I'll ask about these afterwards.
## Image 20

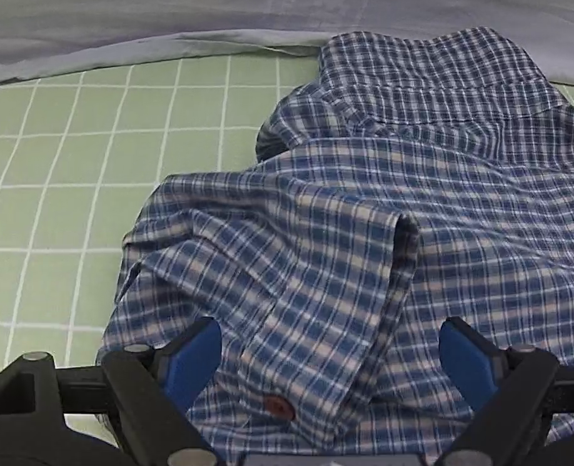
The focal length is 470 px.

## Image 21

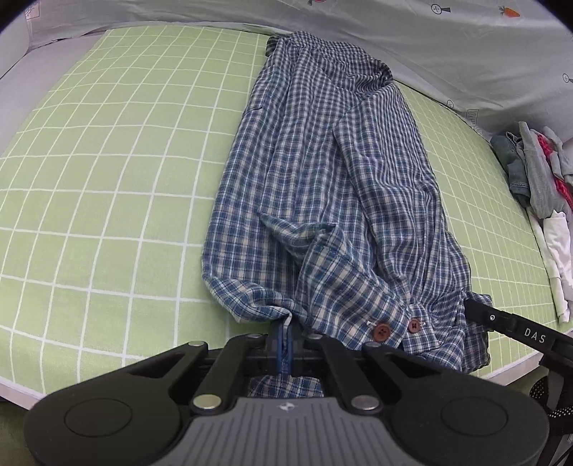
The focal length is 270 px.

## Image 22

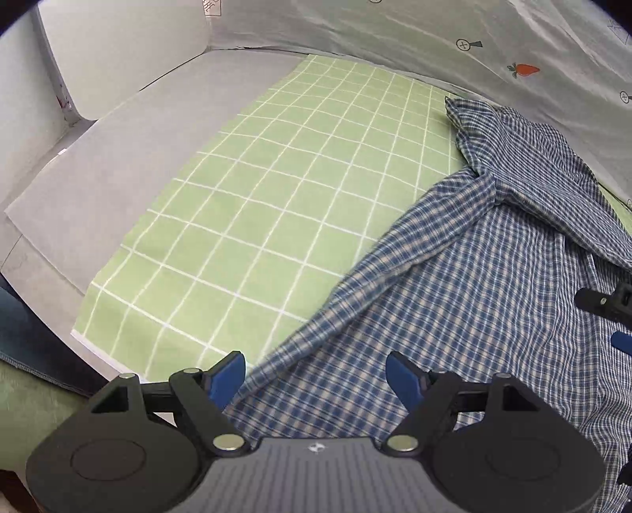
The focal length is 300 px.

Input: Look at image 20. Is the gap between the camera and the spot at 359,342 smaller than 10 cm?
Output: No
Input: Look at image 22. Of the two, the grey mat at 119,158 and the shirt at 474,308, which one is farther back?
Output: grey mat
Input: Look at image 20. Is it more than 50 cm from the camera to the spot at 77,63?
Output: No
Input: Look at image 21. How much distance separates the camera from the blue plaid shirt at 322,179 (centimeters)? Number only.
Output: 27.0
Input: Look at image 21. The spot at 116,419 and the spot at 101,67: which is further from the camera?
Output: spot at 101,67
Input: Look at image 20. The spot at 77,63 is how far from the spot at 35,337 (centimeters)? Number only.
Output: 22.4
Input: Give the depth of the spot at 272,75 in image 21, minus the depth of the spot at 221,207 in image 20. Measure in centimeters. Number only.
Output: 9.9
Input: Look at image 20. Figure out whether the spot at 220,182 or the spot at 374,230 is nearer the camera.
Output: spot at 374,230
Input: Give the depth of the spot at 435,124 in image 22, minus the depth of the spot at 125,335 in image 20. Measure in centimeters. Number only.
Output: 17.9
